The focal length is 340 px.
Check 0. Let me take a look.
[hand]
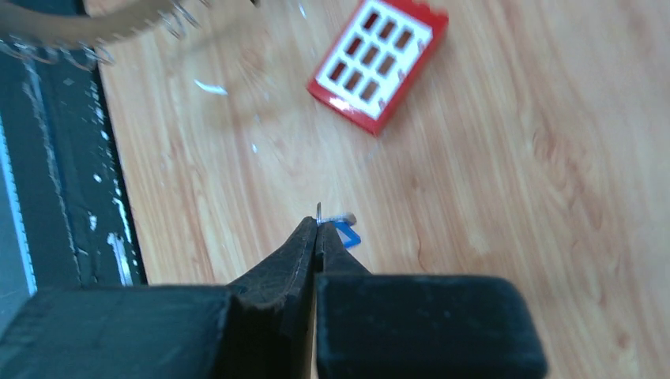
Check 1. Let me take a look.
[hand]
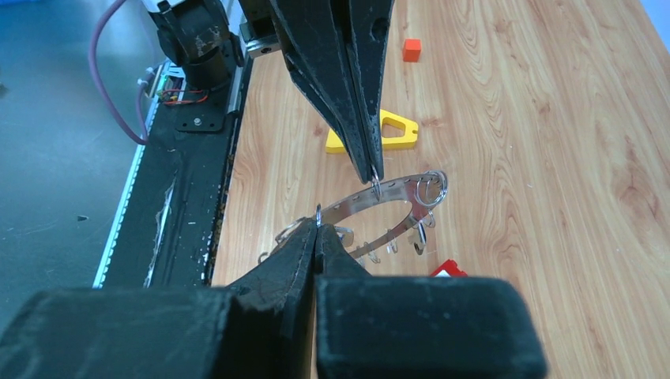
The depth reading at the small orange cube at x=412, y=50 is 542 millimetres.
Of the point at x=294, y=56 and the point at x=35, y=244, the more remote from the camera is the point at x=35, y=244.
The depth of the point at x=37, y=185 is 454 millimetres.
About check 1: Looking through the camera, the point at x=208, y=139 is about 489 millimetres away.
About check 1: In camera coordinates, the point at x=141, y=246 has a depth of 417 millimetres.
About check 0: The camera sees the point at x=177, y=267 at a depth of 312 millimetres.
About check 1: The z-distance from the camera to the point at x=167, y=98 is 520 millimetres.
